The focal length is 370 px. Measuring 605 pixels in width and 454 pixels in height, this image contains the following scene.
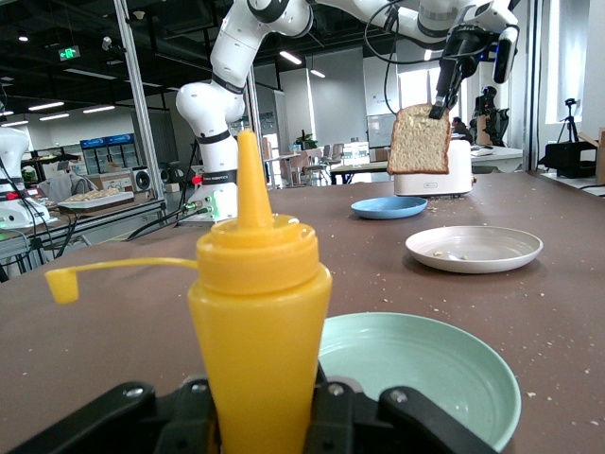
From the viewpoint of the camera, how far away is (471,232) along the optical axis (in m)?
0.645

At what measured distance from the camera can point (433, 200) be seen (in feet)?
3.555

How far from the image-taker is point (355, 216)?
985 mm

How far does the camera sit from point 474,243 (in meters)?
0.619

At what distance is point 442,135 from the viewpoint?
665mm

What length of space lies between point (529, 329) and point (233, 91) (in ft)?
3.218

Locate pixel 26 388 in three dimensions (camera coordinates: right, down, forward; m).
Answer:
(-0.273, 0.157, 0.356)

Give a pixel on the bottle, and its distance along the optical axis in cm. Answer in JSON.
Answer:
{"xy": [258, 312], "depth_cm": 9.4}

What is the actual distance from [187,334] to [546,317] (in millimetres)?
398

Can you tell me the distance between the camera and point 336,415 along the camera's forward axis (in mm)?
102

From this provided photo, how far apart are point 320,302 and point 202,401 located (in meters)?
0.049

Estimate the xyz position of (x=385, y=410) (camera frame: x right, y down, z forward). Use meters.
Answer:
(0.023, 0.053, 0.106)

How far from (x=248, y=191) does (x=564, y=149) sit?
150.9 cm

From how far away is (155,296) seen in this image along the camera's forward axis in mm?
558

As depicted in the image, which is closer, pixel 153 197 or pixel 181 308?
pixel 181 308

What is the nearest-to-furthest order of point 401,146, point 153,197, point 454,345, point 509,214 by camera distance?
1. point 454,345
2. point 401,146
3. point 509,214
4. point 153,197

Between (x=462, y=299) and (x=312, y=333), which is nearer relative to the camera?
(x=312, y=333)

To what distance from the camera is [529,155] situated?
1492 mm
